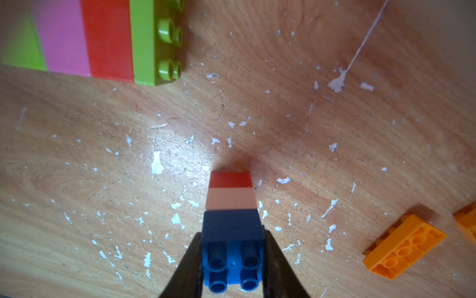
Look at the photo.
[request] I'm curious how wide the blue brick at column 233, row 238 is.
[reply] 3 cm
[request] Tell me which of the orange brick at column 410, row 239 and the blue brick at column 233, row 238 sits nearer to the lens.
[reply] the blue brick
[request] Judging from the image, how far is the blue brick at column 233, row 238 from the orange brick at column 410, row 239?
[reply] 18 cm
